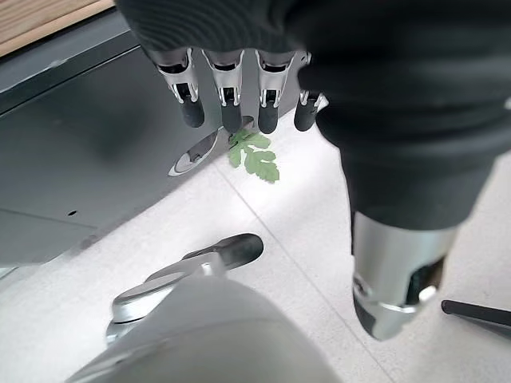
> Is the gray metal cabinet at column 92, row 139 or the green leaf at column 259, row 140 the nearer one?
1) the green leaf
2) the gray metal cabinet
2
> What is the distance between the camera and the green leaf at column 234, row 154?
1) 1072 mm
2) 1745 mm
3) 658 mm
3
